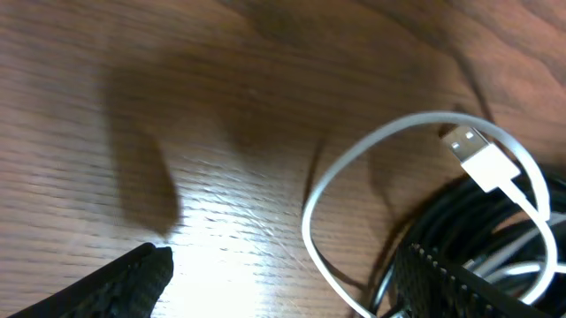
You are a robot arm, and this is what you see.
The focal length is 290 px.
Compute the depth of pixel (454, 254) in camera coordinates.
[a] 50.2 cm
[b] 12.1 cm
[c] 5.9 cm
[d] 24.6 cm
b
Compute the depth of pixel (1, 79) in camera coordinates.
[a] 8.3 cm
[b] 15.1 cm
a
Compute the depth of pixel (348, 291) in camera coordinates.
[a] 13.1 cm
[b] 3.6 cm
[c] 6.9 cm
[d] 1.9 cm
a
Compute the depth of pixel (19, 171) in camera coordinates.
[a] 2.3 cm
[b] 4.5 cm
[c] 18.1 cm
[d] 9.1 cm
d
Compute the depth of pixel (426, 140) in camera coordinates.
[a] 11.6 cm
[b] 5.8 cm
a
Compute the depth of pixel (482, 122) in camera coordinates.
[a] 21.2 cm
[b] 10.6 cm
b
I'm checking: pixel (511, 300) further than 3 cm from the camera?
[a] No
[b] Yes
b
